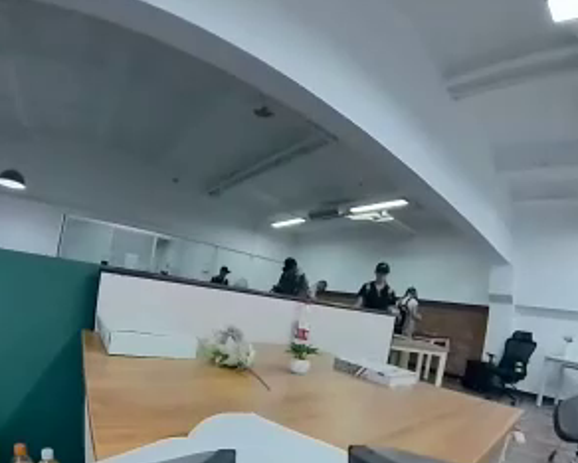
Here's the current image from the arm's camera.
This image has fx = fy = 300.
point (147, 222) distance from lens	5.35 metres.
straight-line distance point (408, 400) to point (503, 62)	3.43 metres.
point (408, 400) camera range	0.63 metres.
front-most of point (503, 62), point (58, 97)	Point (503, 62).
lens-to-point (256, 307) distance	1.26 metres.
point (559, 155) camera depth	3.45 metres.
